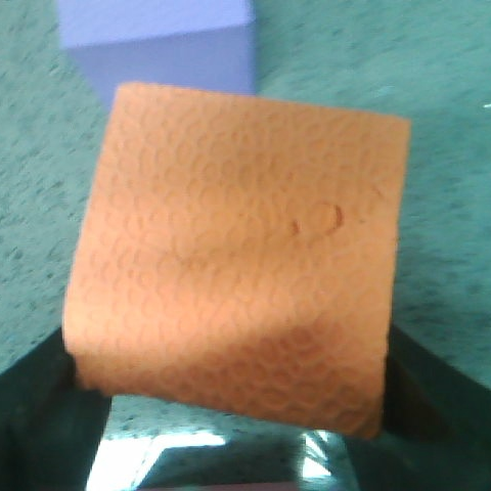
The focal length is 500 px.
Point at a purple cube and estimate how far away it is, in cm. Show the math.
Position in the image: (187, 43)
Opposite edges: (70, 53), (253, 53)
Size in pixels = 253 − 70 = 183 px
Physical size ≈ 6.0 cm
Depth = focal length × physical size ÷ size in pixels = 500 × 6.0 ÷ 183 = 16.4 cm
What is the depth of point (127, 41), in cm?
15.7
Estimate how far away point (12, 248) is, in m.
0.209
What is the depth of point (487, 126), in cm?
20.5
